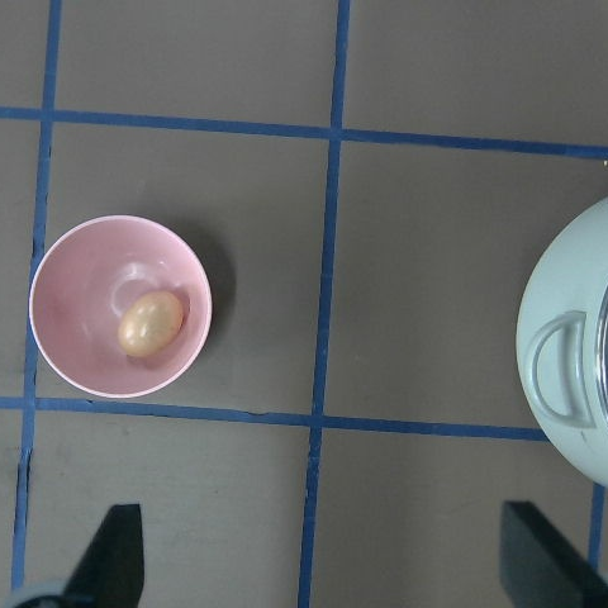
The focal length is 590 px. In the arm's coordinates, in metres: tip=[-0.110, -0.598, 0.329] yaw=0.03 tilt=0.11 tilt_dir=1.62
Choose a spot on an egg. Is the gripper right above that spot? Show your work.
Egg: at (151, 322)
Where the gripper would land: (288, 376)
Error right in the image ≈ -0.107 m
Error up in the image ≈ 0.047 m
Image right, in the arm's axes = (cos(yaw), sin(yaw)) = (cos(0.03), sin(0.03)) = (1.000, 0.030)
Image up, in the arm's axes = (-sin(yaw), cos(yaw)) = (-0.030, 1.000)
Move = error right × image right + error up × image up = -0.107 × (1.000, 0.030) + 0.047 × (-0.030, 1.000) = (-0.108, 0.044) m
Target = tip + move = (-0.110, -0.598) + (-0.108, 0.044) = (-0.218, -0.554) m
Length of the move = √((-0.108)² + 0.044²) = 0.117 m
Lined up (within 0.02 m)? 0.117 ≥ 0.02, so no
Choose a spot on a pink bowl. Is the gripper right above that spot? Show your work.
Pink bowl: at (109, 260)
Where the gripper would land: (288, 376)
Error right in the image ≈ -0.142 m
Error up in the image ≈ 0.096 m
Image right, in the arm's axes = (cos(yaw), sin(yaw)) = (cos(0.03), sin(0.03)) = (1.000, 0.030)
Image up, in the arm's axes = (-sin(yaw), cos(yaw)) = (-0.030, 1.000)
Move = error right × image right + error up × image up = -0.142 × (1.000, 0.030) + 0.096 × (-0.030, 1.000) = (-0.145, 0.092) m
Target = tip + move = (-0.110, -0.598) + (-0.145, 0.092) = (-0.255, -0.506) m
Length of the move = √((-0.145)² + 0.092²) = 0.172 m
Lined up (within 0.02 m)? 0.172 ≥ 0.02, so no
